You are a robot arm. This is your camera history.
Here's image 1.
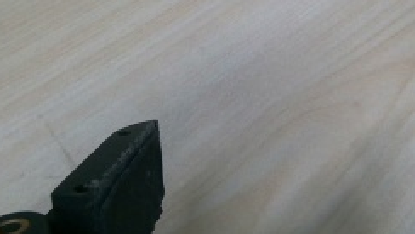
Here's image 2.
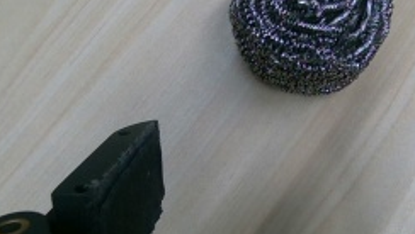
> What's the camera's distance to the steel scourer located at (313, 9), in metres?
0.114 m.
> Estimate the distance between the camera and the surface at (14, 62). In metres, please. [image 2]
0.171 m.
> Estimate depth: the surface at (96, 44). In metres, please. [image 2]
0.168 m.
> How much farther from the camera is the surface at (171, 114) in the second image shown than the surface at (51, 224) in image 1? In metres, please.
0.083 m.
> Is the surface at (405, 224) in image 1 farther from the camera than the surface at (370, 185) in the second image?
No.
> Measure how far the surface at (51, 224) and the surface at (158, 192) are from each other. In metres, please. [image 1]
0.029 m.
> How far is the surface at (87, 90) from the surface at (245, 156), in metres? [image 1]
0.061 m.
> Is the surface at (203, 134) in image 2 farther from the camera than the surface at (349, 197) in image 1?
Yes.
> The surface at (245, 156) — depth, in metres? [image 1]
0.125 m.
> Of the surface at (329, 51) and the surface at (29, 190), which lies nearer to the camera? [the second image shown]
The surface at (329, 51).
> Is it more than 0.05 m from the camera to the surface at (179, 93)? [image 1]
Yes.
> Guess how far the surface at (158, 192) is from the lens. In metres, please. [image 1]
0.095 m.
